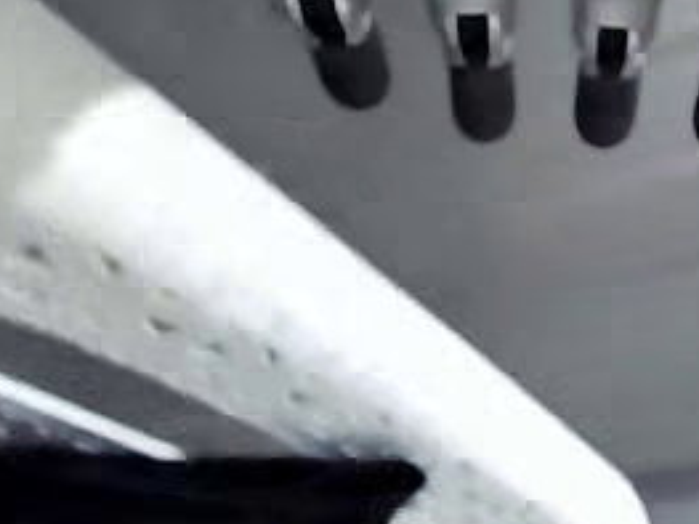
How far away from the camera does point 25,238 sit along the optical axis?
0.367 ft

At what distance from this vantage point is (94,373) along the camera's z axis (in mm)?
141

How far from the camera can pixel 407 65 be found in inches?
10.04

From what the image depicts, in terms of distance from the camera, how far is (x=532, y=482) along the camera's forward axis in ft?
0.58

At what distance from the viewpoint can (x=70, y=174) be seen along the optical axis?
10.2 cm

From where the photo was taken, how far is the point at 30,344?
0.13 m
